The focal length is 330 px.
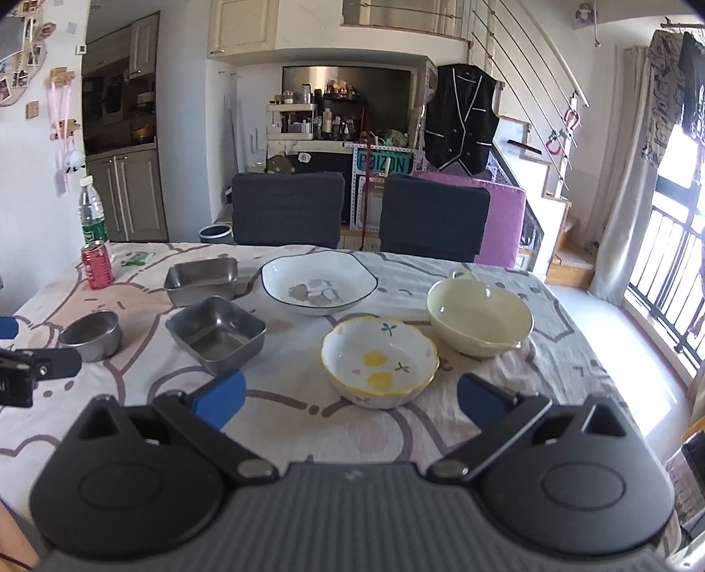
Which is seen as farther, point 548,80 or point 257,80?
point 257,80

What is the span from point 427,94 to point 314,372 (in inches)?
76.88

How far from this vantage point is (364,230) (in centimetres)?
227.4

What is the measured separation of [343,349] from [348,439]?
0.465 feet

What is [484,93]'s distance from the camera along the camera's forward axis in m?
1.62

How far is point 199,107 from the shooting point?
1802mm

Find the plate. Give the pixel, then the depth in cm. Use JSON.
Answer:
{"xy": [319, 286], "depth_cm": 61.4}

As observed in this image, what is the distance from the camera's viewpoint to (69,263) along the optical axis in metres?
0.98

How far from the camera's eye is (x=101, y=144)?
7.088 feet

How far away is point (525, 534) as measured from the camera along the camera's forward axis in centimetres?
4.0

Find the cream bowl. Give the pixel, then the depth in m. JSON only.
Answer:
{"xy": [480, 317], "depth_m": 0.537}

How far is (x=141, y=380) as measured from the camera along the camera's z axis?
15.04 inches

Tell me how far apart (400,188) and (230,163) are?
185.5cm

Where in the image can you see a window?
(669, 263)

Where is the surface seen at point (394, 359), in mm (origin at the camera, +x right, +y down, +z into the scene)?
(61, 82, 456)

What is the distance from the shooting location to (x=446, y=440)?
0.34 m

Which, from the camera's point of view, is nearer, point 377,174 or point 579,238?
point 377,174

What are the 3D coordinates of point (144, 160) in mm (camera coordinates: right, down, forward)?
(-1591, -1091, 2015)

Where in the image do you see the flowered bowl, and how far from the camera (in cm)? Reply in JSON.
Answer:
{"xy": [380, 360], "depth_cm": 45.4}

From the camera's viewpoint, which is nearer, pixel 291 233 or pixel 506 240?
pixel 291 233

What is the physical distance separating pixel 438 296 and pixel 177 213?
2345 millimetres
